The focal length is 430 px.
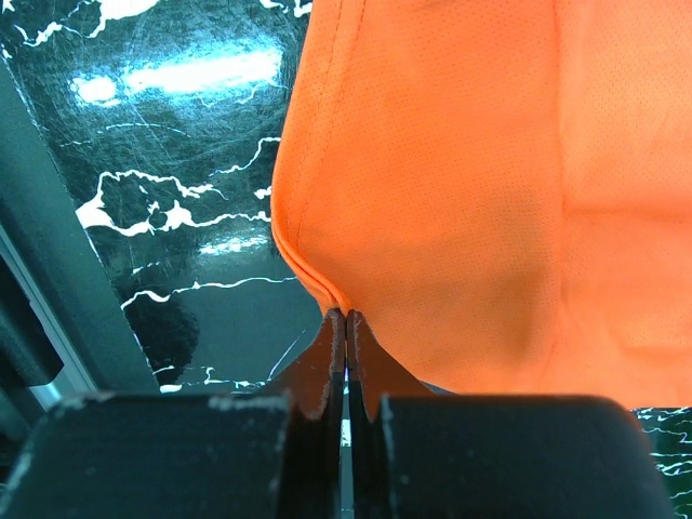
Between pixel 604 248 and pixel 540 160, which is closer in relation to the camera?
pixel 540 160

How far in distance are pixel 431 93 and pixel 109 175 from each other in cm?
10.9

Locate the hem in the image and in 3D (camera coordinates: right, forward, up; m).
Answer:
[308, 271], at (-0.015, 0.152, -0.003)

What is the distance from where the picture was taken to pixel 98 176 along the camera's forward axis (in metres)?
0.14

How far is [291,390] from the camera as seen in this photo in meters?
0.08

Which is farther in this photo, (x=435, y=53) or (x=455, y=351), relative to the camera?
(x=455, y=351)

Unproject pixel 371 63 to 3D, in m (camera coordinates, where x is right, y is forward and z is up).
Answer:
(0.006, 0.125, 0.060)

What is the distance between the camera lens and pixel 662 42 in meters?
0.13

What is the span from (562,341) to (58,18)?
0.21 metres

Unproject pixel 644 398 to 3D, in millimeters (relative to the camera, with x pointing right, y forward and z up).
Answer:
(139, 197, -63)

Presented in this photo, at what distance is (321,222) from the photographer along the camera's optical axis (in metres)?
0.15

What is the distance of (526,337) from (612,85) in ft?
0.31

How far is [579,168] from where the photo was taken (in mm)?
141

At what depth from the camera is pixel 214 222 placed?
153mm

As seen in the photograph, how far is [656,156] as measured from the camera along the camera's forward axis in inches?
5.59

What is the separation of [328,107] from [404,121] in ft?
0.08

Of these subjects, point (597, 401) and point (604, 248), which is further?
point (604, 248)

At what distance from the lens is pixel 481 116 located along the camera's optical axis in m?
0.13
